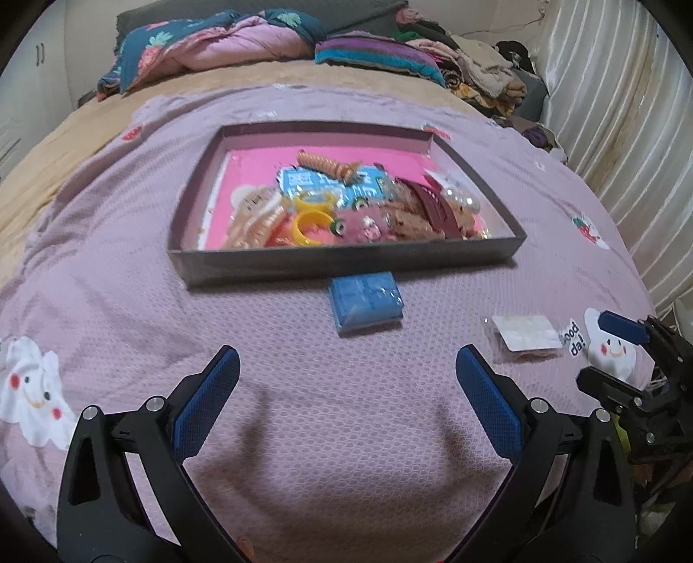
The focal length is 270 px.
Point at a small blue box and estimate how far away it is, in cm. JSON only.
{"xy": [369, 299], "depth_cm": 16.5}
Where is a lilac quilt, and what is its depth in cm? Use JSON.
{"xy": [342, 450], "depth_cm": 12.5}
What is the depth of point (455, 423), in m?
0.140
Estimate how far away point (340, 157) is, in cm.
31.4
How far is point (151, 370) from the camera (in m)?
0.131
